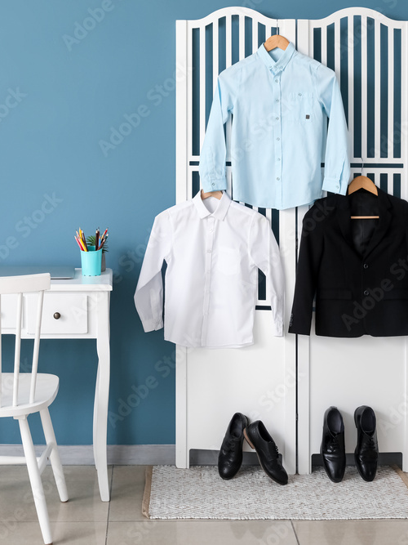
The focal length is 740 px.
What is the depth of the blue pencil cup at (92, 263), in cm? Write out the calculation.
Edges: (91, 251), (91, 276)
Physical span parallel to the image plane: about 9.7 cm
Span in pixels = 276 - 251 = 25 px
Depth = focal length * physical span / span in pixels = 740 * 9.7 / 25 = 287.1 cm
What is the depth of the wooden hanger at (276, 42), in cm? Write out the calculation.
Edges: (263, 44), (289, 42)
Physical span parallel to the image plane: about 10.2 cm
Span in pixels = sqrt((289 - 263)^2 + (44 - 42)^2) = 26 px
Depth = focal length * physical span / span in pixels = 740 * 10.2 / 26 = 290.3 cm
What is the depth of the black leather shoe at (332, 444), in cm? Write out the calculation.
Edges: (330, 406), (335, 482)
Physical span parallel to the image plane: about 30.3 cm
Span in pixels = sqrt((335 - 330)^2 + (482 - 406)^2) = 76 px
Depth = focal length * physical span / span in pixels = 740 * 30.3 / 76 = 295.0 cm
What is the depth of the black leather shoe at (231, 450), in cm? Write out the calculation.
Edges: (238, 412), (226, 479)
Physical span parallel to the image plane: about 27.1 cm
Span in pixels = sqrt((238 - 226)^2 + (479 - 412)^2) = 68 px
Depth = focal length * physical span / span in pixels = 740 * 27.1 / 68 = 294.9 cm
